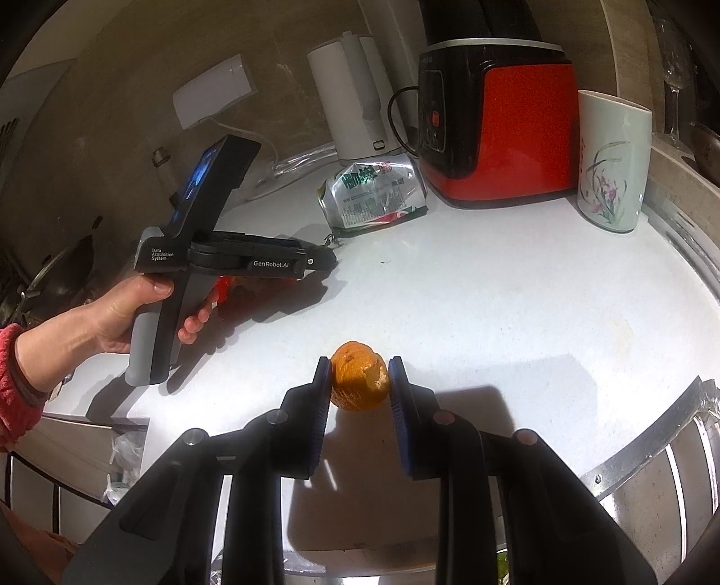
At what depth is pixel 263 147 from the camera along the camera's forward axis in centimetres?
55.3

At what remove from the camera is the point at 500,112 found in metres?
0.199

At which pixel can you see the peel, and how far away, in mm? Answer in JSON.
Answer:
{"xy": [360, 382], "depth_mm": 112}

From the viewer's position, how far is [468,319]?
0.188 meters

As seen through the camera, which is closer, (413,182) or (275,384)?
(275,384)

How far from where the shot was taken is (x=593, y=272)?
17.4 cm

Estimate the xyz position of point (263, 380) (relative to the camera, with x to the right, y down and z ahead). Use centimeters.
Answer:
(-7.5, 6.6, 20.2)

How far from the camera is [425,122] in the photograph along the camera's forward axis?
0.289 meters

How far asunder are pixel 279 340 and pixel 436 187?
24.9cm

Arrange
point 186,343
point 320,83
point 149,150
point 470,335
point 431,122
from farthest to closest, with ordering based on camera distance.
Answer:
point 149,150 → point 320,83 → point 431,122 → point 186,343 → point 470,335

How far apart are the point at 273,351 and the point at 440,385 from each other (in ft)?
0.447

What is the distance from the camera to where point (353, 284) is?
0.251 m

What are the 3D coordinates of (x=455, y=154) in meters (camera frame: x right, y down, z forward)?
(0.101, -0.148, 0.249)

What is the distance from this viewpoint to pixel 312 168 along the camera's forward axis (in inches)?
22.03

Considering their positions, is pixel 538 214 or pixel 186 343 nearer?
pixel 186 343

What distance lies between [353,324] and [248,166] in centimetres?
14.5

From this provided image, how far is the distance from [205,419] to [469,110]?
365 mm

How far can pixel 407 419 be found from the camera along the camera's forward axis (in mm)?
78
